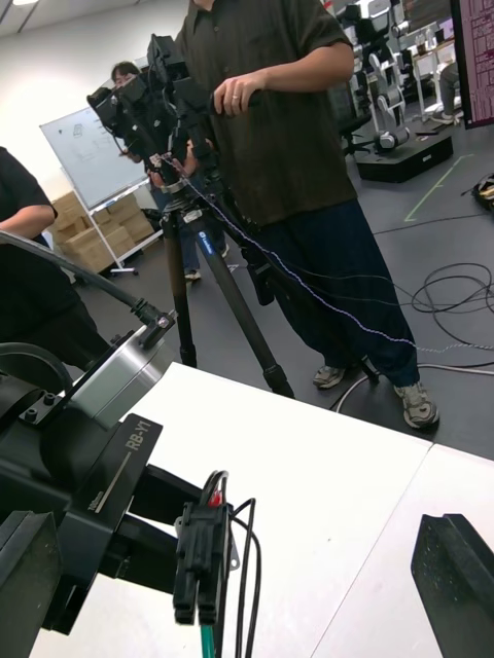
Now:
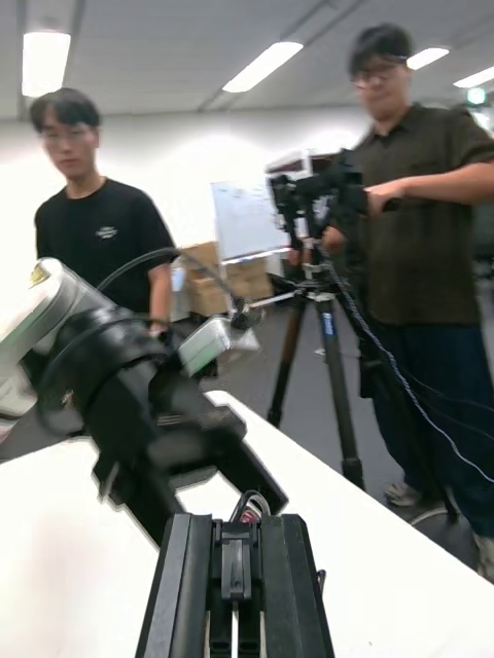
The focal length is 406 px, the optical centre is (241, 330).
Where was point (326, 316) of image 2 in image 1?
[201, 235]
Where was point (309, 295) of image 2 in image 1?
[177, 218]
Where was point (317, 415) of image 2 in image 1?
[234, 334]
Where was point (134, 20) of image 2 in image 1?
out of view
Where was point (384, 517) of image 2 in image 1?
[311, 413]
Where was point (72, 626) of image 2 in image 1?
out of view
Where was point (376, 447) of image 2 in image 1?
[294, 344]
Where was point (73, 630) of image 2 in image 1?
out of view
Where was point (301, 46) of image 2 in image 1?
out of view
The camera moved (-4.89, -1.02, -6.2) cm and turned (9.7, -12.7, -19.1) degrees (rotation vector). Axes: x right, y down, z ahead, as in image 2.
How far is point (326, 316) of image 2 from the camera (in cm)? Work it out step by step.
Match in image 1: (201, 235)
Lens distortion: small
Without the rotation = (201, 235) rotated by (-9.7, 12.7, 19.1) degrees = (311, 311)
Parallax in x = 311 − 326 = -15 px
Pixels from centre = 311 − 241 = 70 px
Depth = (focal length × move right − pixels from centre × move ahead) ÷ parallax = (406 × (-4.89) − 70 × (-6.2)) ÷ (-15) = (-1985.34 − (-434)) ÷ (-15) = -1551.34 ÷ (-15) = 103.4 cm
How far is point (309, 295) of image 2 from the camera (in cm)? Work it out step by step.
Match in image 1: (177, 218)
Lens distortion: small
Without the rotation = (177, 218) rotated by (-9.7, 12.7, 19.1) degrees = (294, 289)
Parallax in x = 294 − 309 = -15 px
Pixels from centre = 294 − 241 = 53 px
Depth = (focal length × move right − pixels from centre × move ahead) ÷ parallax = (406 × (-4.89) − 53 × (-6.2)) ÷ (-15) = (-1985.34 − (-328.6)) ÷ (-15) = -1656.74 ÷ (-15) = 110.4 cm
